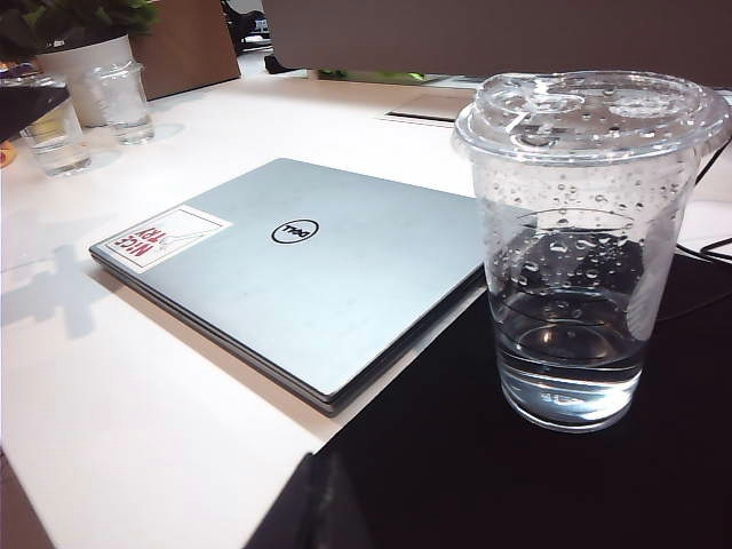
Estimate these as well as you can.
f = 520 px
<question>What do the fingertips have to move, sideways, up/down and forward/back, to reach the cup at [586, 159]?</question>
<answer>right 7.3 cm, up 2.7 cm and forward 9.6 cm</answer>
